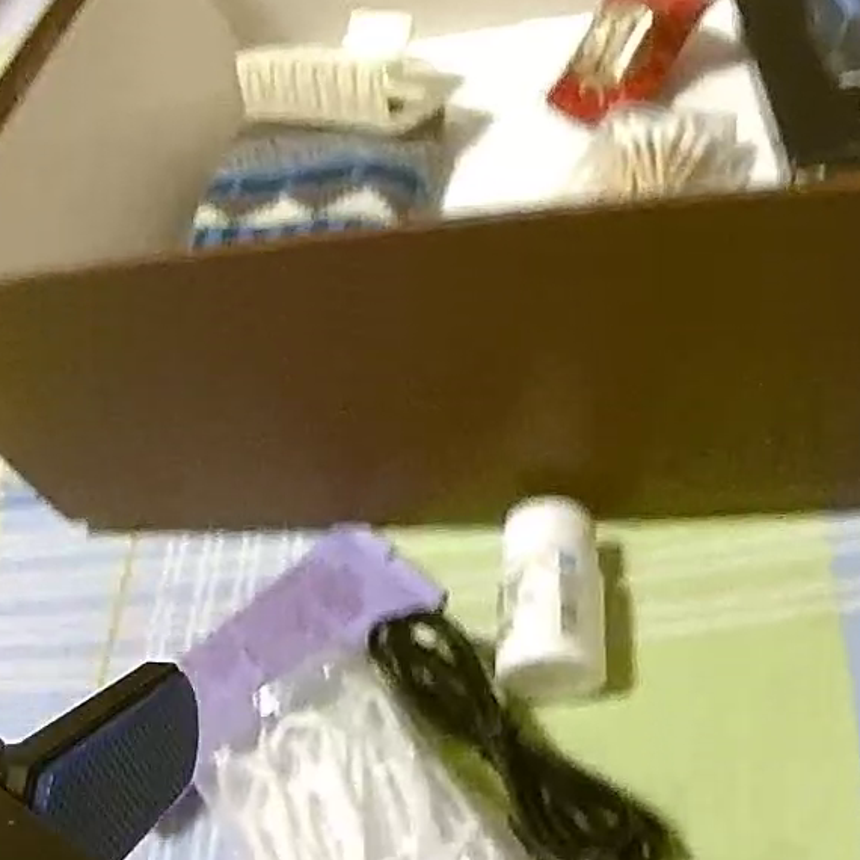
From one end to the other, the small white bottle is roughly 54 millimeters.
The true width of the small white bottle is 27 millimeters.
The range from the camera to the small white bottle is 276 millimeters.
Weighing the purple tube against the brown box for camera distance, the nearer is the brown box.
